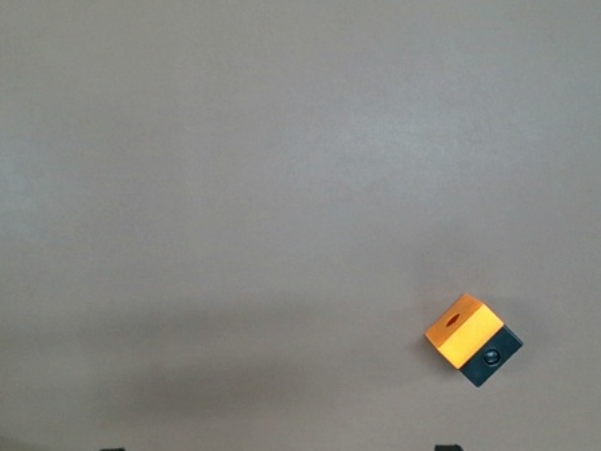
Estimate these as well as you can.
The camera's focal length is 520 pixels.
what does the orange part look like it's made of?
It looks like metal, possibly anodized aluminum, going by its sheen.
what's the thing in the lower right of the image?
It's a small block-shaped part, half orange and half black, with a hole in the orange side and a round feature on the black side.
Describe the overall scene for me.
A mostly empty, plain grey-beige surface seen from above, with soft glare and faint shadows across it. A small two-tone orange and black block sits toward the lower right. Two small dark tips poke in at the bottom edge, probably the gripper's.
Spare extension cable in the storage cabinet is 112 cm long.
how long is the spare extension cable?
The spare extension cable is 112 cm long.
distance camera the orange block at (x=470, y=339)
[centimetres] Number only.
55.4
